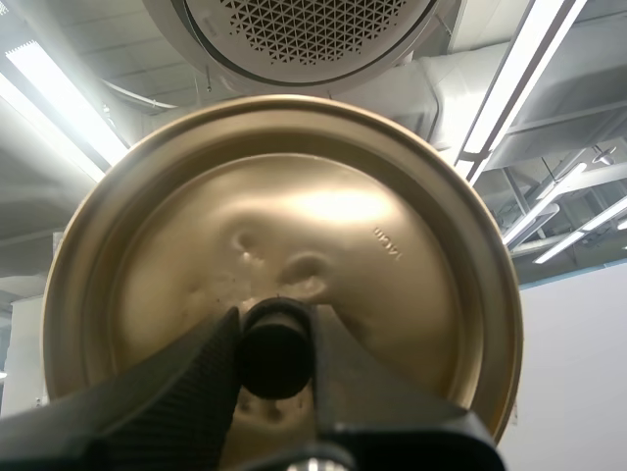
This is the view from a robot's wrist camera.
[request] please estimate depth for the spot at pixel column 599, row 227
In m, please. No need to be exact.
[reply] 4.9 metres
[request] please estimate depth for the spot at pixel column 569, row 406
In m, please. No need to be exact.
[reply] 0.5 metres
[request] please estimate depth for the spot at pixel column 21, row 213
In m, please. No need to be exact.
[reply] 2.9 metres
